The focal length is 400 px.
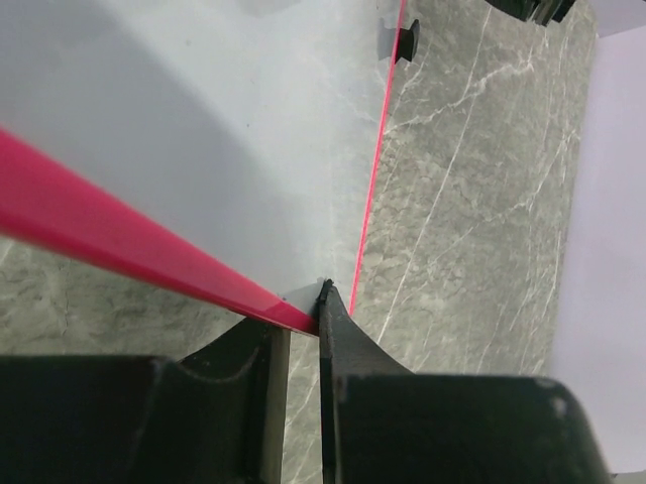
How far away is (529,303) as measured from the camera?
610 millimetres

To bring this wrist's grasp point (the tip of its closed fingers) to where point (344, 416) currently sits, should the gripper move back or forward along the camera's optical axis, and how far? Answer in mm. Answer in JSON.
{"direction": "back", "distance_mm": 109}

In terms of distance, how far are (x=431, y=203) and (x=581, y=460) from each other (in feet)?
1.299

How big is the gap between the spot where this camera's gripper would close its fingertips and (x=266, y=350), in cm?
6.2

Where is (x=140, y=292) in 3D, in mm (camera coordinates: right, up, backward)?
(-105, -28, -228)

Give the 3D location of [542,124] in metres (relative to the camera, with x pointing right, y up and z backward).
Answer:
(0.331, 0.180, -0.587)

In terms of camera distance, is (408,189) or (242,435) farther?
(408,189)

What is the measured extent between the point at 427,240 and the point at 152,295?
27.9cm

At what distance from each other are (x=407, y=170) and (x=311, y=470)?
28.2 cm

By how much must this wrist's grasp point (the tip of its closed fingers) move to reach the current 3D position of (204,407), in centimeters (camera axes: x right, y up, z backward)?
(-0.8, -0.2, 10.2)

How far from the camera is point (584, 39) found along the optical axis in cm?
67.6

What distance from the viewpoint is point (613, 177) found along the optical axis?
0.702 meters

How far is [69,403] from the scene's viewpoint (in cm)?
3.3

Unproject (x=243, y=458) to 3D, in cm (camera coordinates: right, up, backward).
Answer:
(-1.4, -3.8, -6.9)

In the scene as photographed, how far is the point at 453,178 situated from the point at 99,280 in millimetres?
360

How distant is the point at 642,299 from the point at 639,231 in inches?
4.57

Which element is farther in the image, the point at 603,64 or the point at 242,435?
the point at 603,64

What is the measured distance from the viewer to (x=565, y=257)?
2.322 feet

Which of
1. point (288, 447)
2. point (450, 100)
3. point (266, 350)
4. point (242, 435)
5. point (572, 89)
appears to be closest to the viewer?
point (242, 435)

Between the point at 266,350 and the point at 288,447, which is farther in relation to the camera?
the point at 288,447

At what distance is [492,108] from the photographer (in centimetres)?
48.0

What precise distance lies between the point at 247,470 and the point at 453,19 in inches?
18.28

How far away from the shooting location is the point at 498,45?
18.81 inches

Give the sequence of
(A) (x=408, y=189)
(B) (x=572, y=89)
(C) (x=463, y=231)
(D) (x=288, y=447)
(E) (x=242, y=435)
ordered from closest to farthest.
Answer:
(E) (x=242, y=435), (D) (x=288, y=447), (A) (x=408, y=189), (C) (x=463, y=231), (B) (x=572, y=89)

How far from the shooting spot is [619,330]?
2.190 feet

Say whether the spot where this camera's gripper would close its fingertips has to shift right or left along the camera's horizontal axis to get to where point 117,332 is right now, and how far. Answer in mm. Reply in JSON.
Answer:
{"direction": "left", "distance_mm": 109}

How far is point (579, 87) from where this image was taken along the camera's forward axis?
68.2 centimetres
